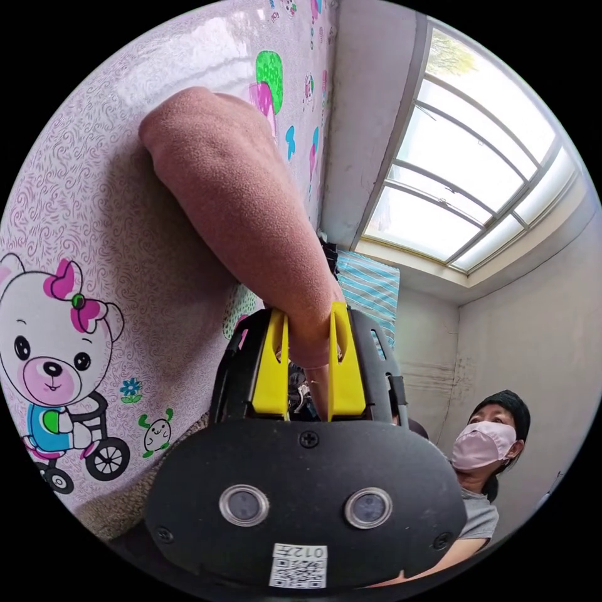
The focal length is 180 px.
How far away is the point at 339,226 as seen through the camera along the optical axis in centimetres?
210.4

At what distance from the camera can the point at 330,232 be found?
2.264 m

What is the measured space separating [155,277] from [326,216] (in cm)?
218.5

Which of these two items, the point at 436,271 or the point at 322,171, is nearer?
the point at 322,171

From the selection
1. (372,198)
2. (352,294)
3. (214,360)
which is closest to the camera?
(214,360)

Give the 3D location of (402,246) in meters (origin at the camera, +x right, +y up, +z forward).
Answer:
(1.533, 0.912, 2.383)

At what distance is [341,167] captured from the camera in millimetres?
1337

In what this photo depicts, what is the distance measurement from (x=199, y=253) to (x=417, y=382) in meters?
3.380

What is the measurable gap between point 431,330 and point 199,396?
358.8cm

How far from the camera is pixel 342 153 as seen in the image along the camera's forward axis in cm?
119.8

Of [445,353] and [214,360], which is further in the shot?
[445,353]

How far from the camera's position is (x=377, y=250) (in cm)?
248.1

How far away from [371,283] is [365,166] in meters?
1.403

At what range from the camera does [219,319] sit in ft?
0.967

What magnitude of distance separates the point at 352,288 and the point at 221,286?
2.023m

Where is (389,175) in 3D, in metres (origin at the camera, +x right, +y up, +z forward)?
(0.966, 1.445, 1.503)

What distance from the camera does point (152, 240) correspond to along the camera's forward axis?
0.123 m

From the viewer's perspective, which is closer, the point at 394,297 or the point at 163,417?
the point at 163,417

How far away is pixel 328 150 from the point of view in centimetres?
119.1

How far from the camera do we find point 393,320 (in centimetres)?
205.5

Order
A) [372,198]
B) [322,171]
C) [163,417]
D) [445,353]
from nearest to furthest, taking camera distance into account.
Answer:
[163,417] < [322,171] < [372,198] < [445,353]

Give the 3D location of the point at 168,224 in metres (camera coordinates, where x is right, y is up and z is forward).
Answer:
(-0.137, 0.082, 0.137)

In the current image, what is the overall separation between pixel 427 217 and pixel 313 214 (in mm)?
1660
